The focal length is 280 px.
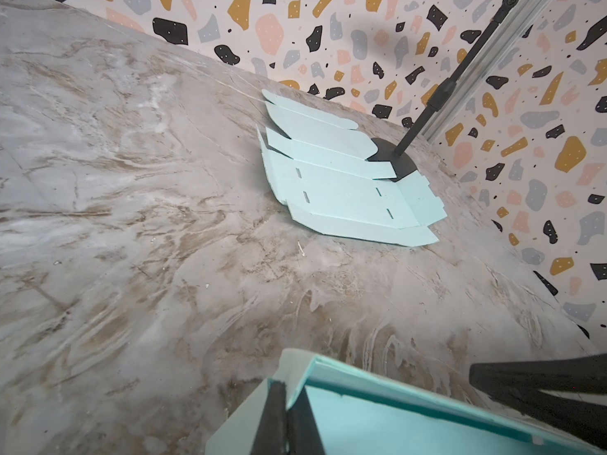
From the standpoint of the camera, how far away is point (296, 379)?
0.280ft

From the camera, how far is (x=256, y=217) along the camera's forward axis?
0.299 m

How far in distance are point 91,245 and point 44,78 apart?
216 millimetres

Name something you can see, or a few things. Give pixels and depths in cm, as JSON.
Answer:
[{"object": "flat mint box blank", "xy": [349, 187], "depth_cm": 42.6}]

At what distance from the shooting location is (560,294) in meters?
0.560

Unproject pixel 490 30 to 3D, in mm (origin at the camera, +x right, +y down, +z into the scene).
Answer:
(255, -253, 415)

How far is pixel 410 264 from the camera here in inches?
14.66

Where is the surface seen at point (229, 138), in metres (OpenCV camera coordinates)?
(-0.100, -0.110, 0.368)

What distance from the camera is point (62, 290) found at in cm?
17.3

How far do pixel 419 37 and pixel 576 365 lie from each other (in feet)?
2.290

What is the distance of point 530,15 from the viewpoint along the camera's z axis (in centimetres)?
65.0

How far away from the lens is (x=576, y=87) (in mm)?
584

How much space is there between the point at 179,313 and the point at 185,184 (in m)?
0.134

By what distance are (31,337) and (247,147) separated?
288 millimetres

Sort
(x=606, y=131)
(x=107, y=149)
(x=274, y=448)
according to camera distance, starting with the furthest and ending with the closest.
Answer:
1. (x=606, y=131)
2. (x=107, y=149)
3. (x=274, y=448)

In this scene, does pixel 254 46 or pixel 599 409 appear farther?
pixel 254 46

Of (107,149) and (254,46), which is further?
(254,46)

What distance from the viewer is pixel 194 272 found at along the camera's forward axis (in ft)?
0.739
